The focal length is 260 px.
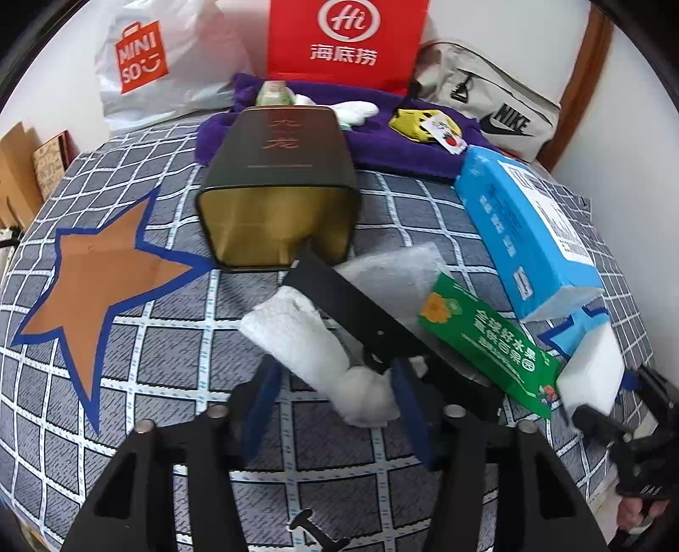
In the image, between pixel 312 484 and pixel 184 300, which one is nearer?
pixel 312 484

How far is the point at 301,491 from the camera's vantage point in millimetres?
94

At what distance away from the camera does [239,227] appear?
4.85 inches

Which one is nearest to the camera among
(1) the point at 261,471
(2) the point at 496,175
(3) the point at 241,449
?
(3) the point at 241,449

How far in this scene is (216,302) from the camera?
0.14 metres

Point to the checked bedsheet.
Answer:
(169, 352)

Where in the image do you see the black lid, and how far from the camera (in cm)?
(339, 297), 13.3 cm

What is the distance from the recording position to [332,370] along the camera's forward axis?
0.11 meters

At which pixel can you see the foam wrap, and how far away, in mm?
[314,339], 115 mm

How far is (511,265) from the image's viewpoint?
16.7 cm

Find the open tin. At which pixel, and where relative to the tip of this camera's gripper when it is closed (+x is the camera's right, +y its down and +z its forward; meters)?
(276, 204), offset (-0.027, -0.077, -0.017)

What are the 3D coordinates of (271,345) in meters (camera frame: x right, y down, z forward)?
(-0.029, 0.023, 0.113)

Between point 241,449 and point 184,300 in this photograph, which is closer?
point 241,449

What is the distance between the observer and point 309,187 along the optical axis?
10.8 centimetres

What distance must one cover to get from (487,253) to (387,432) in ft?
0.55

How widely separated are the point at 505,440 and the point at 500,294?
14.1 cm

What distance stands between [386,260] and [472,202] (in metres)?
0.12

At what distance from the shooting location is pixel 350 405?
0.336 feet

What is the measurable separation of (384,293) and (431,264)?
4.6 cm

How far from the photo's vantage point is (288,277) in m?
0.14

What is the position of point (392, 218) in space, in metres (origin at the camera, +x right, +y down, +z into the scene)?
(0.045, -0.060, 0.196)
